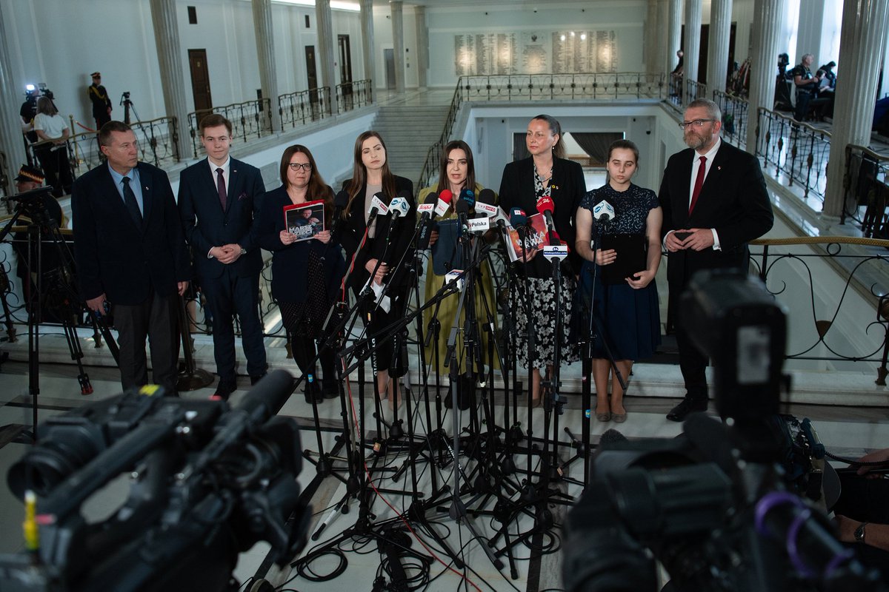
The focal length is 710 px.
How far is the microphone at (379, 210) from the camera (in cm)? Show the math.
Edges: (373, 194), (375, 225)
Actual span parallel to the image plane ≈ 13.6 cm
Span in the image = sqrt((375 - 373)^2 + (225 - 194)^2) = 31 px
Distance from the camera = focal length * actual span / span in the image = 710 * 13.6 / 31 = 311.5 cm
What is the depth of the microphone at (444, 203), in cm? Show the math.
Edges: (448, 189), (439, 216)
Actual span parallel to the image plane ≈ 11.6 cm
Span in the image = sqrt((448 - 439)^2 + (216 - 189)^2) = 28 px
Distance from the camera = focal length * actual span / span in the image = 710 * 11.6 / 28 = 294.1 cm
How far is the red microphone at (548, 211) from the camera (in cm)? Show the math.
Edges: (541, 196), (557, 245)
Actual span parallel to the image plane ≈ 23.5 cm
Span in the image = sqrt((557 - 541)^2 + (245 - 196)^2) = 52 px
Distance from the camera = focal length * actual span / span in the image = 710 * 23.5 / 52 = 320.9 cm
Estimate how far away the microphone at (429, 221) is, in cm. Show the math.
Edges: (430, 191), (424, 250)
Actual span parallel to the image plane ≈ 23.3 cm
Span in the image = sqrt((430 - 424)^2 + (250 - 191)^2) = 59 px
Distance from the camera = focal length * actual span / span in the image = 710 * 23.3 / 59 = 280.4 cm
